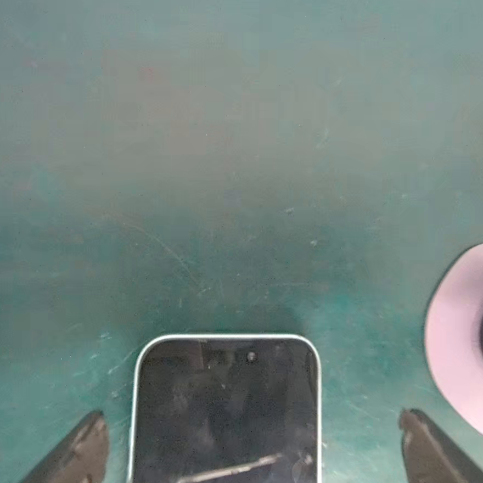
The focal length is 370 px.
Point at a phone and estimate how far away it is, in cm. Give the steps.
Location: (224, 472)
Edge pixels: (130, 451), (320, 451)
Size in pixels = 320 − 130 = 190 px
True size ≈ 7.6 cm
Distance from the camera = focal length × true size ÷ size in pixels = 370 × 7.6 ÷ 190 = 14.8 cm
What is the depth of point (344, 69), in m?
0.19
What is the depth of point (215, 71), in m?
0.17
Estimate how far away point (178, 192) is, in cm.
15.9
